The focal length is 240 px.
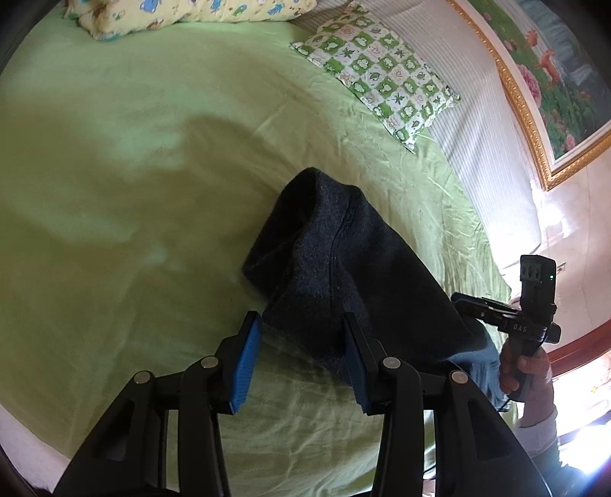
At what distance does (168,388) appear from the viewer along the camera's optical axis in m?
0.06

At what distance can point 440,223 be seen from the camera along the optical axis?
462 mm

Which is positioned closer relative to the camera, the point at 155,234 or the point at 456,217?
the point at 155,234

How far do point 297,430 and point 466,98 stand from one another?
2.368 ft

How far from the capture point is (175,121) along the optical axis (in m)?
0.15

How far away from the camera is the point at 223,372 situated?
0.07m

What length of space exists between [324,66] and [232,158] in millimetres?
403

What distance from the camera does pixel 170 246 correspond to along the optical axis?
0.392ft

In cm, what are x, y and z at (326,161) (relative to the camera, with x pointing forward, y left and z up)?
(25.3, -2.9, 10.9)

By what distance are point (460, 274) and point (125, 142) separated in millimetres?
559

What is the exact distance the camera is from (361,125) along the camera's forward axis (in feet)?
1.21

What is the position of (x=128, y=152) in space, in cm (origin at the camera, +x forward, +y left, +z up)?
(11.6, 11.7, 7.0)

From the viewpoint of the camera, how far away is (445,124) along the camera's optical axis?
1.538 ft

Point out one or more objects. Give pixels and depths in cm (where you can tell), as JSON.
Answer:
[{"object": "green checked pillow", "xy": [377, 76], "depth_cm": 37.4}, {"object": "yellow printed pillow", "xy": [172, 15]}, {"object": "green bed sheet", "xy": [133, 191], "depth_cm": 11.3}]

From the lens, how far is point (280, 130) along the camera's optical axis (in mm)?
224

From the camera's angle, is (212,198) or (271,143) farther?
(271,143)

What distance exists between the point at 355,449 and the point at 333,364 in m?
0.10

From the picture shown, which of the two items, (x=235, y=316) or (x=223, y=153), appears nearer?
(x=235, y=316)
